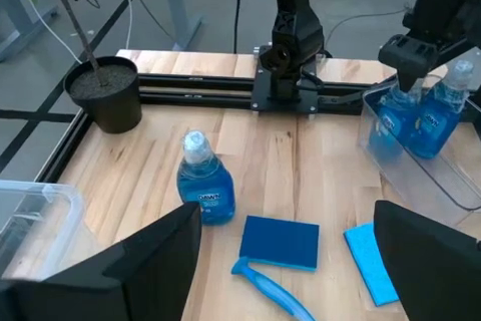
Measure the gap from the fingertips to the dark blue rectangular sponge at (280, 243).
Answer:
around 0.348 meters
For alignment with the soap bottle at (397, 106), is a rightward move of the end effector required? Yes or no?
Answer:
yes
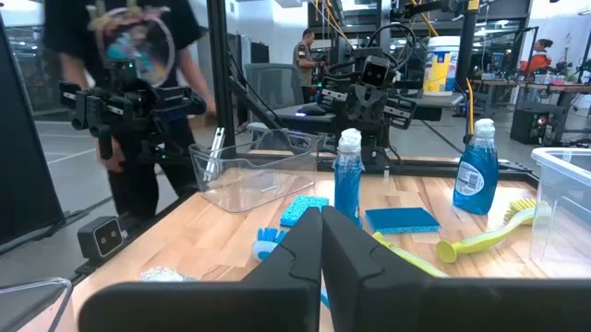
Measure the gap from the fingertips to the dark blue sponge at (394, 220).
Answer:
around 0.422 meters
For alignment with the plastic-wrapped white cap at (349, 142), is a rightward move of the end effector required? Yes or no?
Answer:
yes
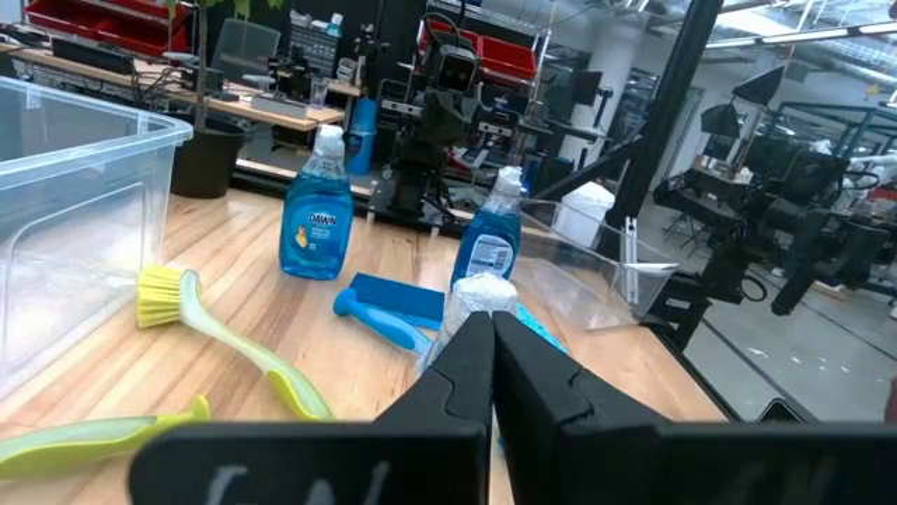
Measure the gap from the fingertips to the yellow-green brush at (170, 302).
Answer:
around 0.344 meters
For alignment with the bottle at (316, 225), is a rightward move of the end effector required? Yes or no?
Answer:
no
